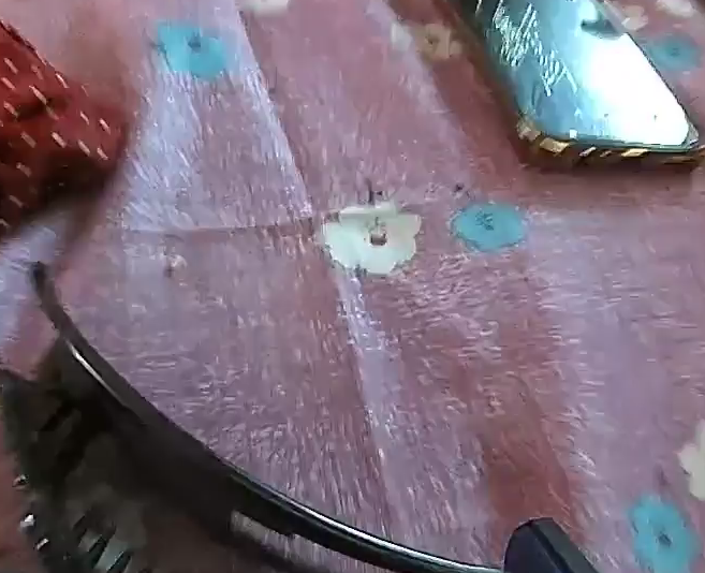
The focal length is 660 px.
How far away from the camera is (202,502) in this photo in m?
0.128

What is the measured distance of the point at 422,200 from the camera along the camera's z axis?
0.196 meters

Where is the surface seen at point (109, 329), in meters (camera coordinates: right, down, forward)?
(-0.060, 0.011, 0.157)

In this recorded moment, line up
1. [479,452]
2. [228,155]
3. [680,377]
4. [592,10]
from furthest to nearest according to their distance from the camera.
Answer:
1. [592,10]
2. [228,155]
3. [680,377]
4. [479,452]

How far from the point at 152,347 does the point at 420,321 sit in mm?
69

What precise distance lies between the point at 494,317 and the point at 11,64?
163 millimetres

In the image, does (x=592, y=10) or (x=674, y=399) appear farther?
(x=592, y=10)

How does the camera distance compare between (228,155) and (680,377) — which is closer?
(680,377)

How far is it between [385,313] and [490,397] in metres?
0.035

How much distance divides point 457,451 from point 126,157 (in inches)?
4.99

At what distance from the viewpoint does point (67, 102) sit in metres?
0.179

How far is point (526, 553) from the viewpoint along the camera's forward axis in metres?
0.104

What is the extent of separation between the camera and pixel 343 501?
0.468 ft

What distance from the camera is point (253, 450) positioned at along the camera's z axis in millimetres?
146

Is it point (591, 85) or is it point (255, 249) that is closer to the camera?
point (255, 249)

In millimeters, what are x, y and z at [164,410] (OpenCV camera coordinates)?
(-44, 29, 148)

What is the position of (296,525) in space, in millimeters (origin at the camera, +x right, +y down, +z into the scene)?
(-10, 46, 123)

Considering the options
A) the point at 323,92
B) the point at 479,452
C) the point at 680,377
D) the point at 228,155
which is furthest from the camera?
the point at 323,92

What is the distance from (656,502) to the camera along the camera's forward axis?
15.2 centimetres

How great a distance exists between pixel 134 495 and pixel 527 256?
0.413 ft

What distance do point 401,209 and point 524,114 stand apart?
0.061 metres

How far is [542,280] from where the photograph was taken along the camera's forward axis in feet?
0.608

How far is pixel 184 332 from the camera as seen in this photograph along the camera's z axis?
0.160 metres
